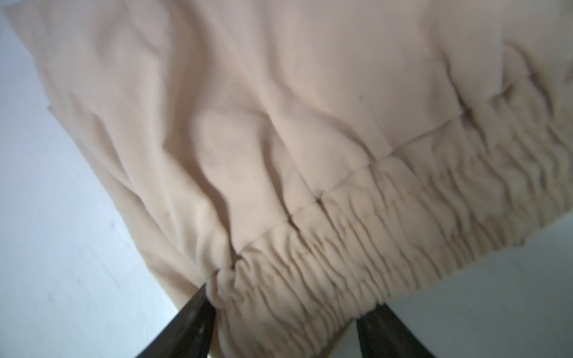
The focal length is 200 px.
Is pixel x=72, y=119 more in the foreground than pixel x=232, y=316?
No.
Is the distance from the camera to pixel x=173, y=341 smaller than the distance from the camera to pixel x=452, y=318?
Yes.
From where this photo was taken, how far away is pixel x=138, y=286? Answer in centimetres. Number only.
11.2
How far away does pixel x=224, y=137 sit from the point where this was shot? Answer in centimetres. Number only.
9.4
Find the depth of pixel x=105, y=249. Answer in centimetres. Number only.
11.9
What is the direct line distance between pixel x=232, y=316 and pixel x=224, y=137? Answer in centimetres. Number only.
7.2
